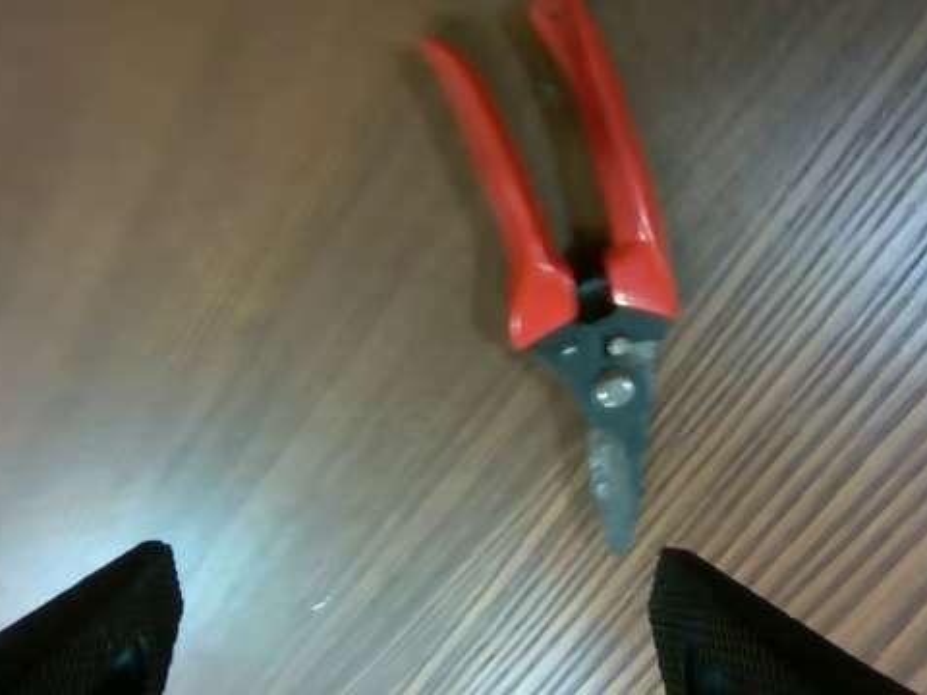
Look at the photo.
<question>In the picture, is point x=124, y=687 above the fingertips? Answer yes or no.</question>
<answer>no</answer>
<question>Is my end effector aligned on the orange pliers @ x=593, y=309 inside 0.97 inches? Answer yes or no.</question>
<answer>no</answer>
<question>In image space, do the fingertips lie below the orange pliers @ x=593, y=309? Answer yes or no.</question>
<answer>yes</answer>
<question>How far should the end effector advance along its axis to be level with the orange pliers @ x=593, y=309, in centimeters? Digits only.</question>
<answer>10.7</answer>
